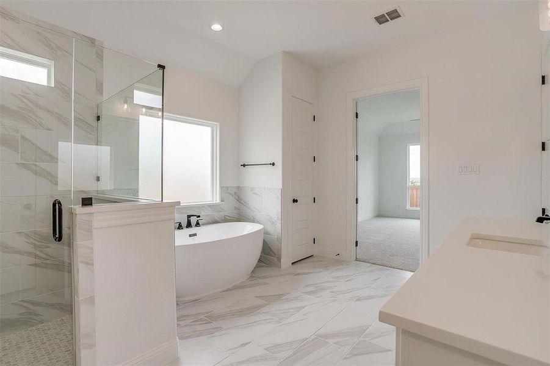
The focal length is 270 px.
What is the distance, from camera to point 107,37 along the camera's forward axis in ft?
8.71

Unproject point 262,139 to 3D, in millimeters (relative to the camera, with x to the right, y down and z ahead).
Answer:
(-166, -585, 3717)

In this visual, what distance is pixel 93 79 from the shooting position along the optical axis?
8.33 ft

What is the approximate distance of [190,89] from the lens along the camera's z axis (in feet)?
11.4

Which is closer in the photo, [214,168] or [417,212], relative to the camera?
[214,168]

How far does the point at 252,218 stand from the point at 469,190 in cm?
261

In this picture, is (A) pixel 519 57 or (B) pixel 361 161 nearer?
(A) pixel 519 57

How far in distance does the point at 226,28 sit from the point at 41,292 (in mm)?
2994

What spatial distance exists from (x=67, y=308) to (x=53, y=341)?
30 cm

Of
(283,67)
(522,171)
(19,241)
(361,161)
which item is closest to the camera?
(19,241)

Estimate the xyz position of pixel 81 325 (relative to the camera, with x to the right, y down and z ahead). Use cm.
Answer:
(-99, 73, 140)

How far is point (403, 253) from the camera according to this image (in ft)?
13.6

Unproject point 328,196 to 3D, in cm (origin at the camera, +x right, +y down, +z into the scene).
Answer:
(78, 20, 399)

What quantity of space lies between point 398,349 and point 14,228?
275 cm

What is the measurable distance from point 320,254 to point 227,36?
10.3 feet

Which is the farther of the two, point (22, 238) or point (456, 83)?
point (456, 83)

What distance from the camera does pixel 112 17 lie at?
99.7 inches

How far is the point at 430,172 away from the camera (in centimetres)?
315

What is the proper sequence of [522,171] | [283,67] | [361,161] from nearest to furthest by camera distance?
[522,171], [283,67], [361,161]

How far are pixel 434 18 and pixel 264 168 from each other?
2478 millimetres

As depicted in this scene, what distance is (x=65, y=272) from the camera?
2.30 m

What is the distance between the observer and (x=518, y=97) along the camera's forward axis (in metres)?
2.67

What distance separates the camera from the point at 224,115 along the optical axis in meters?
3.88
